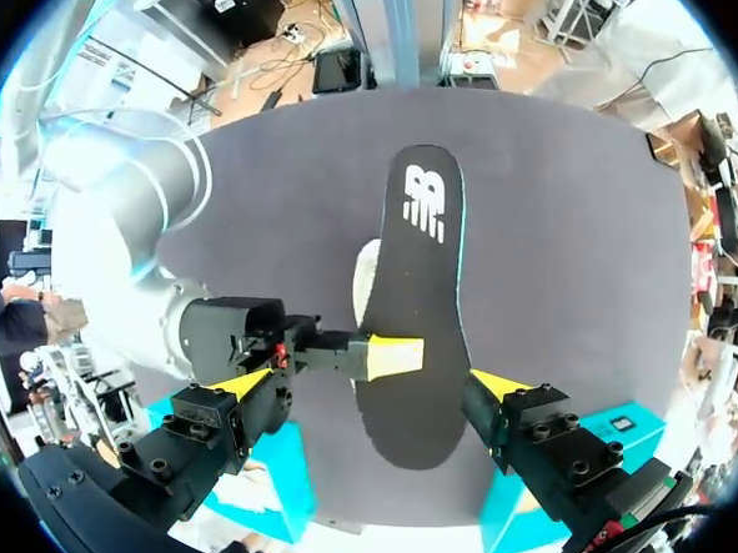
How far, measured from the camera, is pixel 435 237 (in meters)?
0.176

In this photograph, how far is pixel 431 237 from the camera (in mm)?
176

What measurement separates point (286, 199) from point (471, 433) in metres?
0.547

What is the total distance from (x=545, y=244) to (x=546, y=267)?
40 millimetres

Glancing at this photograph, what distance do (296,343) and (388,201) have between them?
11.9cm

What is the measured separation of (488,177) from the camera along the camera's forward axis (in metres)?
0.383

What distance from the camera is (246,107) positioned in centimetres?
129.5

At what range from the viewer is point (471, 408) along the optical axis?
0.309ft

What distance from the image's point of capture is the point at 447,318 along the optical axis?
0.563ft

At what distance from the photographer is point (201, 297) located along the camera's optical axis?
205 mm

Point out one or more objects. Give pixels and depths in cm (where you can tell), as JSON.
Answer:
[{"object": "insole", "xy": [417, 331], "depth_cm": 17.6}, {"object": "shoe", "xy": [365, 276]}]

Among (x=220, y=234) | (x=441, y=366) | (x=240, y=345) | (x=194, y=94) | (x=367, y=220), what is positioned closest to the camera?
(x=240, y=345)

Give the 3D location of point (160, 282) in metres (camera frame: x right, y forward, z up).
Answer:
(-0.196, 0.192, -0.006)

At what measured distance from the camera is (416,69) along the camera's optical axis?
2.033 feet

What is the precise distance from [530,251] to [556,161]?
0.602ft

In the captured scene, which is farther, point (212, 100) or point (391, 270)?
point (212, 100)

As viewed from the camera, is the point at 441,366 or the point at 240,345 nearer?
the point at 240,345

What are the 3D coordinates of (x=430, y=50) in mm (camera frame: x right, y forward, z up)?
(181, 557, 674)
